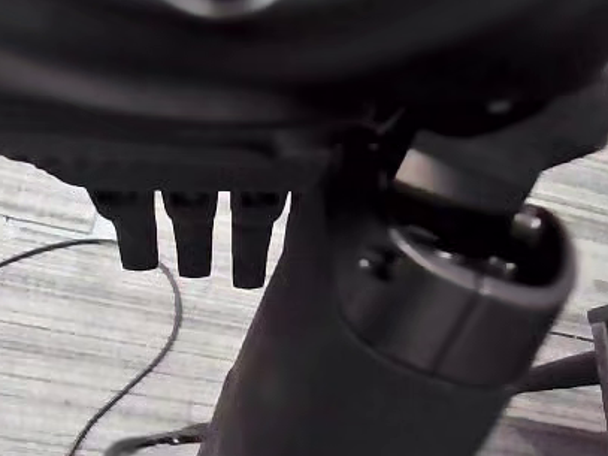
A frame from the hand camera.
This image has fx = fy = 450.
Question: Can you tell if the spot at (292, 263) is more than 47 mm away from the camera?
Answer: Yes

Question: Depth estimate for the spot at (54, 313), please. Answer in a sentence.
Answer: The camera is separated from the spot at (54, 313) by 589 mm.

Question: Depth check: is the spot at (347, 362) in front of the spot at (78, 346) from the camera's point of view?
Answer: Yes

